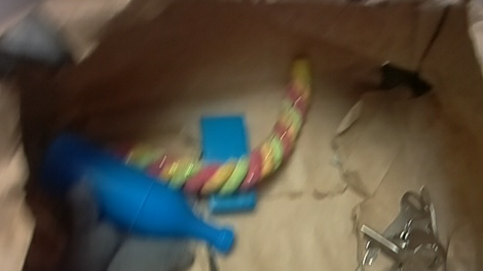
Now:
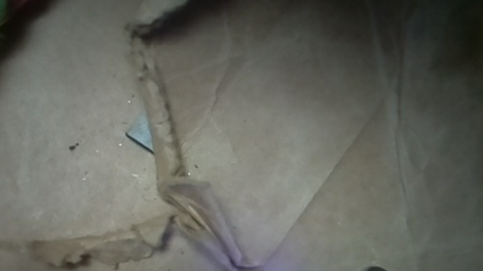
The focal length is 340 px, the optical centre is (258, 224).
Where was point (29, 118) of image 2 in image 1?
[305, 159]
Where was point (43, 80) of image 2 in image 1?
[306, 148]
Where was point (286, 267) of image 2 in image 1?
[378, 195]
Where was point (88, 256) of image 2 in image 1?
[325, 194]
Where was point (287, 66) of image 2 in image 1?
[373, 135]
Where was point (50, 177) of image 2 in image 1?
[313, 174]
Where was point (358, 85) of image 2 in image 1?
[396, 138]
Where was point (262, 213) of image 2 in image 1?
[370, 180]
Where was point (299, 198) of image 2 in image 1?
[381, 175]
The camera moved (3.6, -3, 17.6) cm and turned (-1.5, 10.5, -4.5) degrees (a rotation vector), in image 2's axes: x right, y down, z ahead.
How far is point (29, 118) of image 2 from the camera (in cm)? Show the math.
Match in image 1: (305, 159)
Lens distortion: too large to triangulate
Depth by eye ≈ 6.1 cm
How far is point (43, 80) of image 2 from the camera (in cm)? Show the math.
Match in image 1: (306, 148)
Lens distortion: too large to triangulate
Depth by eye ≈ 6.2 cm
